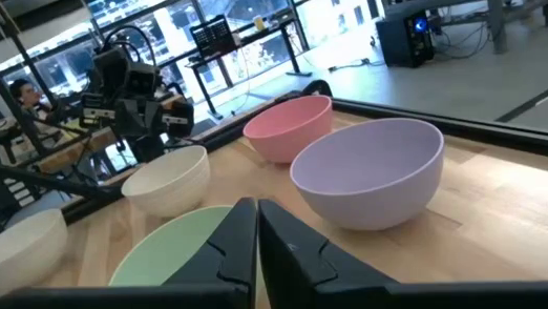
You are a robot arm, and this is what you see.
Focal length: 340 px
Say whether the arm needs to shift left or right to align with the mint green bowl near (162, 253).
Left.
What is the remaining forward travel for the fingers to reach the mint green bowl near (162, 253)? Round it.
20 cm.
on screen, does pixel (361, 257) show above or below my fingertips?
Below.
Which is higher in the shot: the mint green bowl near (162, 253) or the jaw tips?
The jaw tips.
